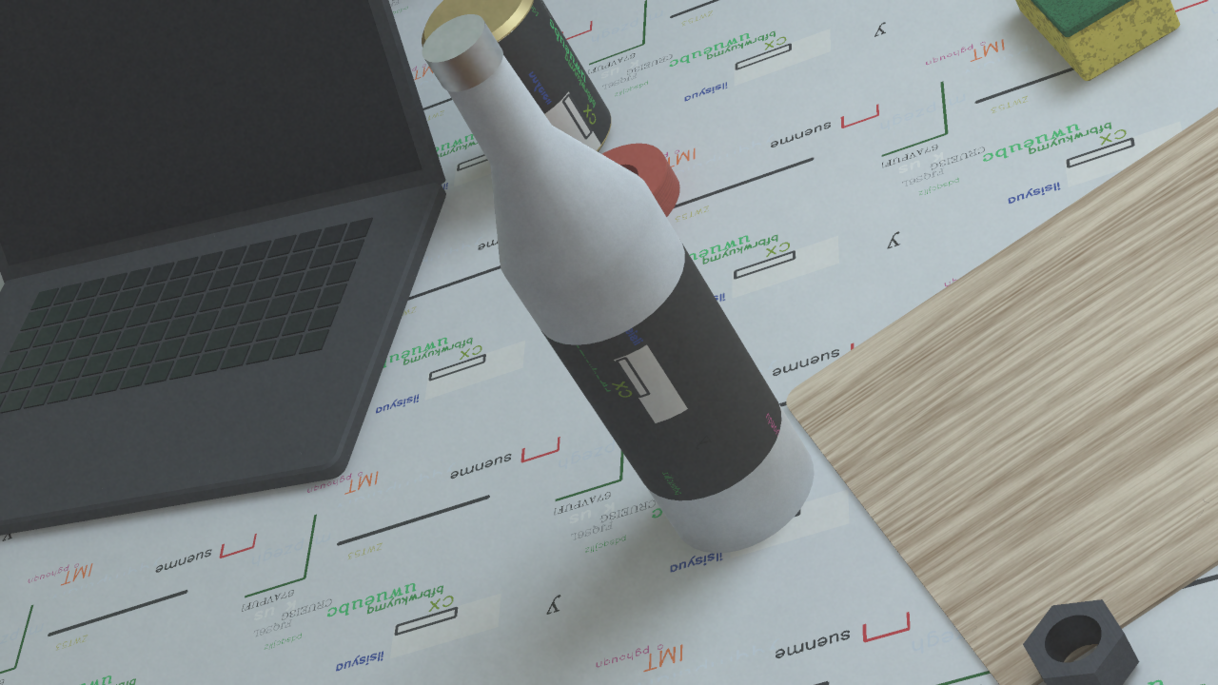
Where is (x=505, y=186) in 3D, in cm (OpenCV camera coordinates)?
(-4.5, -6.8, 111.2)

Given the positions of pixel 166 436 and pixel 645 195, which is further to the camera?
pixel 166 436

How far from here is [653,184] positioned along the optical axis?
4.725 ft

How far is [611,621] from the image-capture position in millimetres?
1237

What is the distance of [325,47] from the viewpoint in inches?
61.27

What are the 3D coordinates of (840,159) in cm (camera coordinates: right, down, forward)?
(12.8, -10.1, 141.0)

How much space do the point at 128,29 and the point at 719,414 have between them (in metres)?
0.601

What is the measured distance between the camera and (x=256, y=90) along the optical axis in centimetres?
158.6

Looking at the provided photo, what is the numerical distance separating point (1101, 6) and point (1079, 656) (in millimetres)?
399

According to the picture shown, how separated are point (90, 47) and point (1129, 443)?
768 mm

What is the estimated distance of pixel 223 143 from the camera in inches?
63.31

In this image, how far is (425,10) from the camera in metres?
1.735

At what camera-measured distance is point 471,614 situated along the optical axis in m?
1.286

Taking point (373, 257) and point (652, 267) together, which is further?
point (373, 257)

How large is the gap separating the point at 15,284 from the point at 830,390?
66.4cm

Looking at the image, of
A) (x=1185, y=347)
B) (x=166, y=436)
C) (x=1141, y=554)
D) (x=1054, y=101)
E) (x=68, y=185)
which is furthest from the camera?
(x=68, y=185)

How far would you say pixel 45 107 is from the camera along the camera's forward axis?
1653 mm
